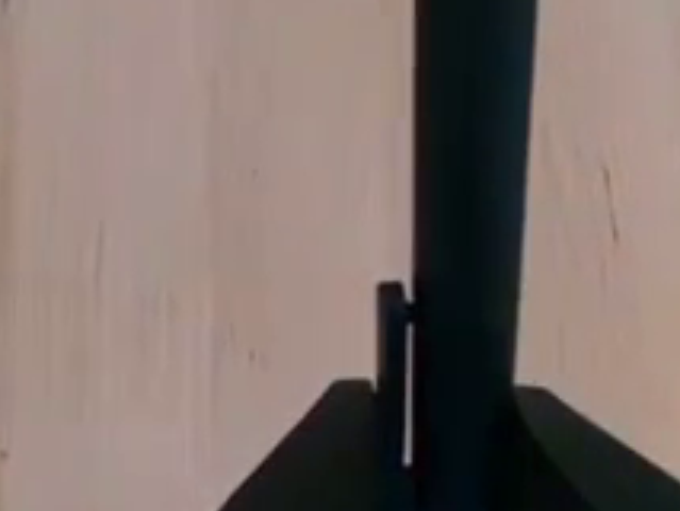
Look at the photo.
### Q: distance between point [215, 205] and the black pen at [474, 30]?
(A) 2 inches
(B) 4 inches
(C) 7 inches
(C) 7 inches

### How far is it from point [94, 429] over to point [474, 451]?
(A) 10 inches
(B) 15 inches
(C) 4 inches
(D) 6 inches
(D) 6 inches

### closest to cam between point [215, 205] and the black pen at [474, 30]?
(A) the black pen at [474, 30]
(B) point [215, 205]
(A) the black pen at [474, 30]

### What depth does the camera see point [480, 330] at?
(A) 8 inches
(B) 4 inches
(B) 4 inches

### I want to know how far point [46, 378] is from point [480, 330].
(A) 6 inches
(B) 4 inches
(C) 15 inches
(D) 10 inches
(A) 6 inches

### the depth at point [46, 378]?
(A) 9 inches
(B) 17 inches
(C) 5 inches
(A) 9 inches

### Camera distance of point [509, 279]?
(A) 4 inches
(B) 2 inches
(C) 17 inches
(D) 8 inches
(A) 4 inches

### From the camera's viewpoint, is point [474, 451] closer in than point [94, 429]?
(A) No
(B) Yes
(B) Yes

